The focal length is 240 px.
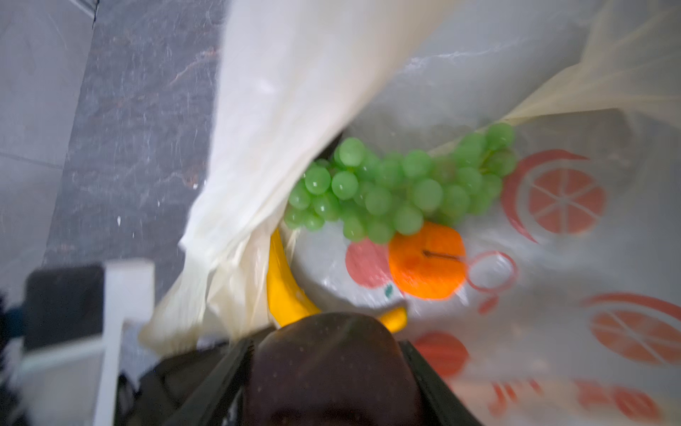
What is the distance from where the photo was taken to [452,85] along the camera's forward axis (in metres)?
0.199

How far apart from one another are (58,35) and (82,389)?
22.42 inches

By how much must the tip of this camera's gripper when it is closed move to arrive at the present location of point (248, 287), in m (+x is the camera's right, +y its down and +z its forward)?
(-0.055, -0.001, 0.076)

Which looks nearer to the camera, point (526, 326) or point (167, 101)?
point (526, 326)

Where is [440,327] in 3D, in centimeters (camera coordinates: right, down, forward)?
(8.9, 8.4, 18.6)

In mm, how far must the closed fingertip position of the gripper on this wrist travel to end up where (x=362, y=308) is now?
119

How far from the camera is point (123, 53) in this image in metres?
0.342

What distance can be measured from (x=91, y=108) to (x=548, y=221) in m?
0.562

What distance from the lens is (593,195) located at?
0.165 m

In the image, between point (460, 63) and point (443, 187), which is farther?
point (460, 63)

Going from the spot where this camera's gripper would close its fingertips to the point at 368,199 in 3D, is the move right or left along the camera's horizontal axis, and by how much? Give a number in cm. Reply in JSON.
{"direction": "right", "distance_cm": 3.0}

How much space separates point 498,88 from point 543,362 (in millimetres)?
191

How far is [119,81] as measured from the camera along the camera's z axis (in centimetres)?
34.0

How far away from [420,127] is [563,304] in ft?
0.517

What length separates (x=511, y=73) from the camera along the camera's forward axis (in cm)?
18.7

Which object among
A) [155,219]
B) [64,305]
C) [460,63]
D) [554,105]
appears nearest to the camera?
[64,305]

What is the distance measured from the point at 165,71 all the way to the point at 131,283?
0.300 metres

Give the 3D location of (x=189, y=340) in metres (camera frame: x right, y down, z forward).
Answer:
(-0.091, 0.079, 0.158)

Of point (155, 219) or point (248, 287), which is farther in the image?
point (155, 219)

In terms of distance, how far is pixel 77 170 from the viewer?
351 mm

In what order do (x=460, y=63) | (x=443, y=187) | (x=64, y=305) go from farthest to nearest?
1. (x=460, y=63)
2. (x=443, y=187)
3. (x=64, y=305)

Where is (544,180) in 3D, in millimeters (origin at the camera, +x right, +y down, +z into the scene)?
(160, -22, 175)

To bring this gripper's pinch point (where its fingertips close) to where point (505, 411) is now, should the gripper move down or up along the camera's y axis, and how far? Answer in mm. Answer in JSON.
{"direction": "down", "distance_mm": 62}

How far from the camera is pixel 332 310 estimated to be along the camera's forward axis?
0.214 meters

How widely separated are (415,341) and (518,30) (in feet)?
0.802

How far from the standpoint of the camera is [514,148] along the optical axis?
182 millimetres

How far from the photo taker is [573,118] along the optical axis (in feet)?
0.566
